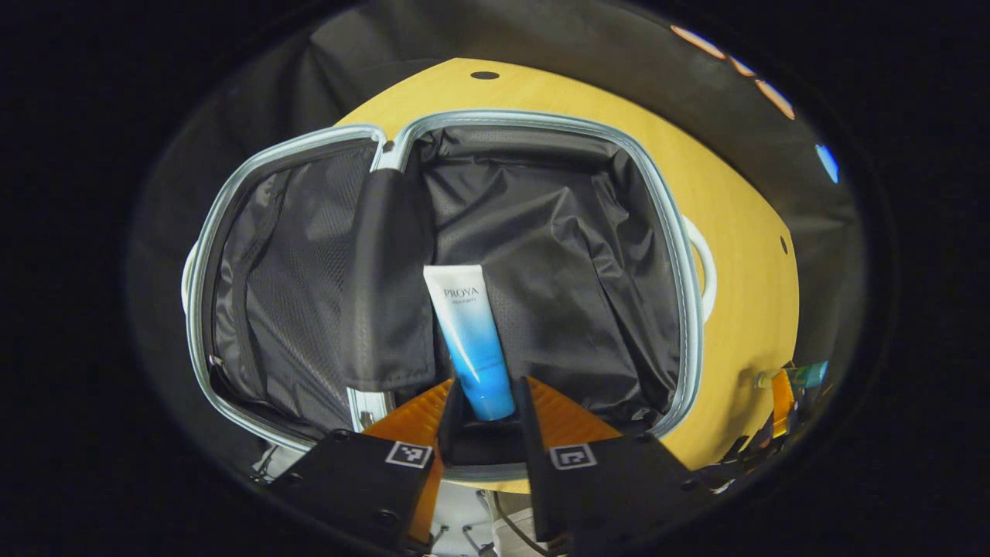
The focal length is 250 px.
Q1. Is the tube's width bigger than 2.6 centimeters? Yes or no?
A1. Yes

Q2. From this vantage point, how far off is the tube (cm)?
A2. ~17.2 centimeters

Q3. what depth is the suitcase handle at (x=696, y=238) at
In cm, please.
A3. ~18.0 centimeters

